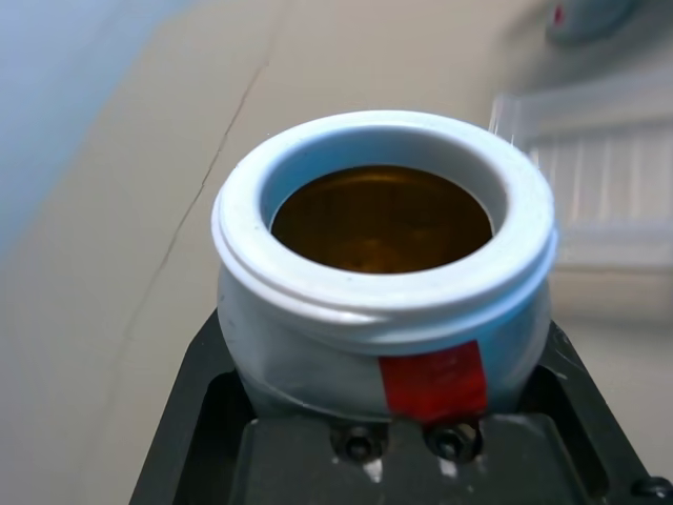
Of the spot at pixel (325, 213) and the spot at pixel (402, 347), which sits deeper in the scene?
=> the spot at pixel (325, 213)
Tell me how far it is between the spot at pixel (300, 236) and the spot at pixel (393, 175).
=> about 0.024 m
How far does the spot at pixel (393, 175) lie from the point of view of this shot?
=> about 0.089 m
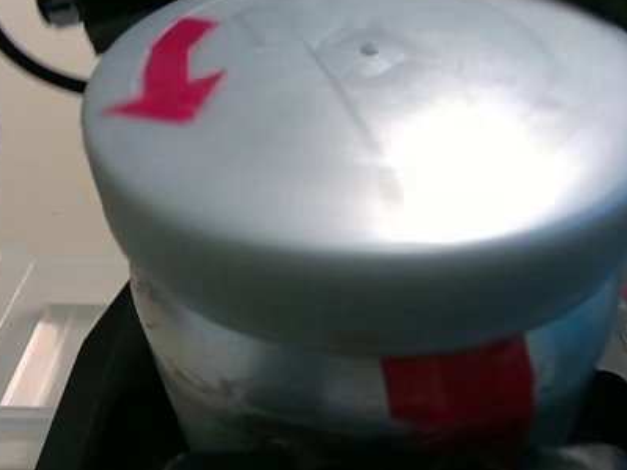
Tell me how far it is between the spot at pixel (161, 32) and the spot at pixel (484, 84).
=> about 0.039 m
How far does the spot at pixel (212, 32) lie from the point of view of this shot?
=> about 0.073 m
